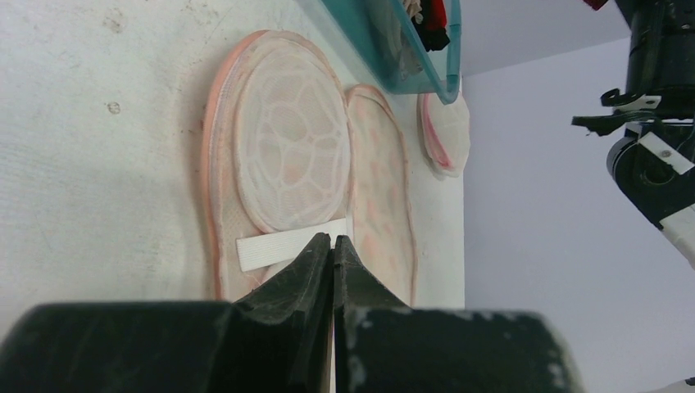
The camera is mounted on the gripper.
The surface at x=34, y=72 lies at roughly 0.162 m from the camera.
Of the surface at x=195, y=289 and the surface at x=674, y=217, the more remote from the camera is the surface at x=674, y=217.
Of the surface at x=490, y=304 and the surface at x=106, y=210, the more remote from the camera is the surface at x=490, y=304.
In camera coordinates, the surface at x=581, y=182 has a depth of 0.742 m.
